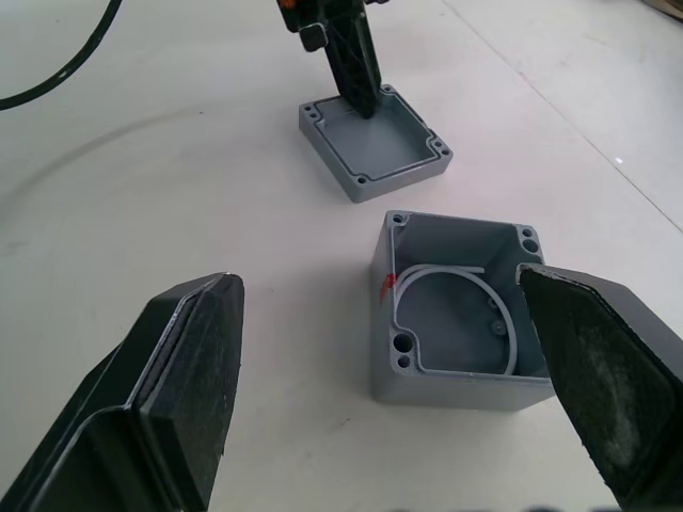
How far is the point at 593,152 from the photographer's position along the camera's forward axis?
291 millimetres

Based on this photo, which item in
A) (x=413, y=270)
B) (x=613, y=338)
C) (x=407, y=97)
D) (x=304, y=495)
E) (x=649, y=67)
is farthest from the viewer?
(x=649, y=67)

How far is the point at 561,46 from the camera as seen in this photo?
36.3cm

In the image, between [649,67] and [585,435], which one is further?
[649,67]

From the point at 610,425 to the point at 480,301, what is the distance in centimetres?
14.2

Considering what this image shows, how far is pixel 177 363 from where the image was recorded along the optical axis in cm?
6.3

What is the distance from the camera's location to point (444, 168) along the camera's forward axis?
25.7 centimetres

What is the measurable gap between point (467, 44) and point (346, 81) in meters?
0.145

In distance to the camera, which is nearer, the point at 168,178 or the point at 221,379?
the point at 221,379

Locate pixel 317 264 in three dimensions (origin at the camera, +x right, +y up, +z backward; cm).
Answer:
(-1.2, -0.6, -21.4)

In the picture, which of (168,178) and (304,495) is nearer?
(304,495)

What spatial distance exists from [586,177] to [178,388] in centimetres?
29.1

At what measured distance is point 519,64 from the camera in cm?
33.9

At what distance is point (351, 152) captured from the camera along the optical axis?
0.837ft

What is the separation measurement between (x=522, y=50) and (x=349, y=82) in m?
0.183

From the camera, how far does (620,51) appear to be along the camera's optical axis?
371 mm

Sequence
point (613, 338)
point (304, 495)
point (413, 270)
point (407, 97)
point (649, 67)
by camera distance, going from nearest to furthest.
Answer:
point (613, 338) < point (304, 495) < point (413, 270) < point (407, 97) < point (649, 67)

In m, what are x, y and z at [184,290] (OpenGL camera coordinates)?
(-0.030, -0.007, -0.079)

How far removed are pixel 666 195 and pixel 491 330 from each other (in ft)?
0.589

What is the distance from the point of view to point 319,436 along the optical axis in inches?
6.70

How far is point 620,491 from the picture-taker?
0.067 meters

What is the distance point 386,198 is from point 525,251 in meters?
0.085

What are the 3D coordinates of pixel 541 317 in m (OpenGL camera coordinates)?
(0.044, -0.014, -0.092)
